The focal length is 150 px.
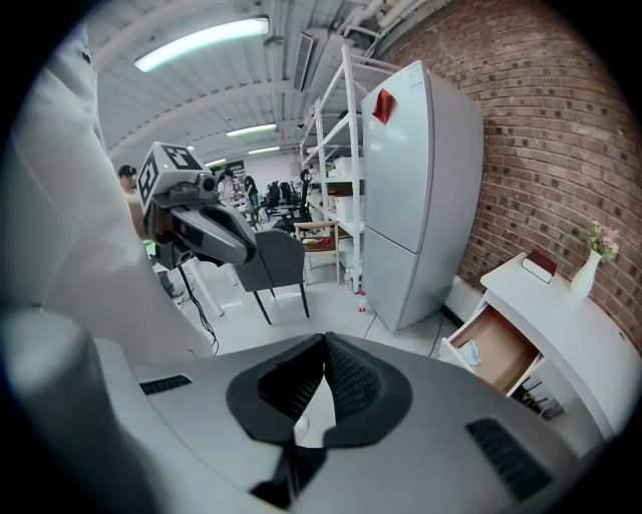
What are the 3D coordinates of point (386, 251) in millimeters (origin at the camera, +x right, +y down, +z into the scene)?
(457, -31, 1007)

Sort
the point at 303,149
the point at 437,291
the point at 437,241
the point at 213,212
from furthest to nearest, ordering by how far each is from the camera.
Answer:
the point at 303,149 → the point at 437,291 → the point at 437,241 → the point at 213,212

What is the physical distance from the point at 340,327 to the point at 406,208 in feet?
3.502

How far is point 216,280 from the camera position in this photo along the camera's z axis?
1.970 metres

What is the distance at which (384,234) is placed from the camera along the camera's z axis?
0.987 m

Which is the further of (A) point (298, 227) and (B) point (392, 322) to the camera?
(A) point (298, 227)

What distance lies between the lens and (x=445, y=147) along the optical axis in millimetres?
505

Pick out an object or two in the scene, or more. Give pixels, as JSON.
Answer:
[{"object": "drawer", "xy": [496, 347]}]

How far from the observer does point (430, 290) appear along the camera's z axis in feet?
3.271

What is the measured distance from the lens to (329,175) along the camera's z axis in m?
1.909

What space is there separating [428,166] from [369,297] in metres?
1.197

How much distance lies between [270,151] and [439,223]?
576.5 cm

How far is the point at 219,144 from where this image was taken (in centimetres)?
395.9

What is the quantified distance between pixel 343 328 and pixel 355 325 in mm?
111

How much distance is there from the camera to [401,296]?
0.929m

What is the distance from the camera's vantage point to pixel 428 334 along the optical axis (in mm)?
1078

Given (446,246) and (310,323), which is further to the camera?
(310,323)

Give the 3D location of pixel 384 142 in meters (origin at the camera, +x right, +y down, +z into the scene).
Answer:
(0.373, -0.666, 0.730)
